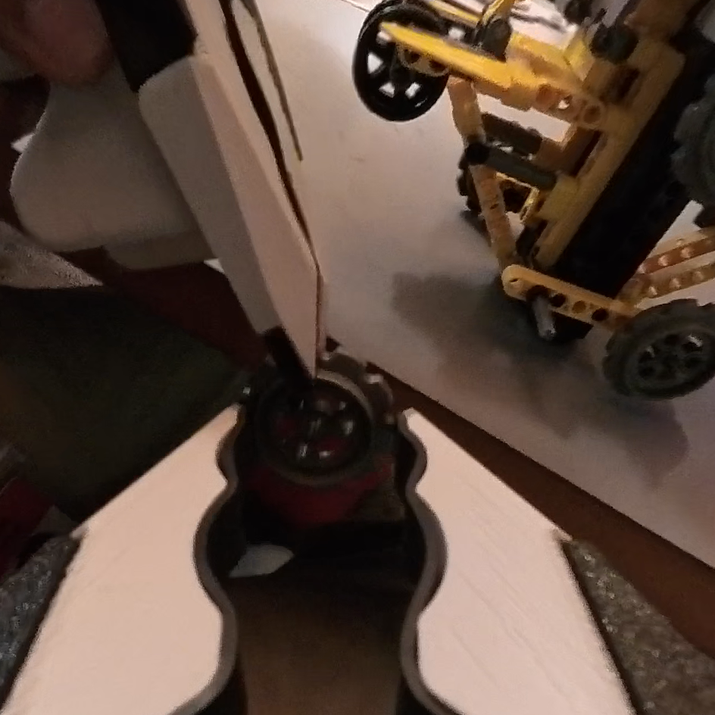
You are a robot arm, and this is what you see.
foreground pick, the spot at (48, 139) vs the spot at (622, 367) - the spot at (48, 139)
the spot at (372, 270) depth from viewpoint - 24 centimetres
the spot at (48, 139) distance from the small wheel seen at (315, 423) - 8 centimetres
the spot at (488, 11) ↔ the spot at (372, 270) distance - 8 centimetres
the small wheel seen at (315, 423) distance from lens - 15 centimetres
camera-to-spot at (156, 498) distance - 10 centimetres
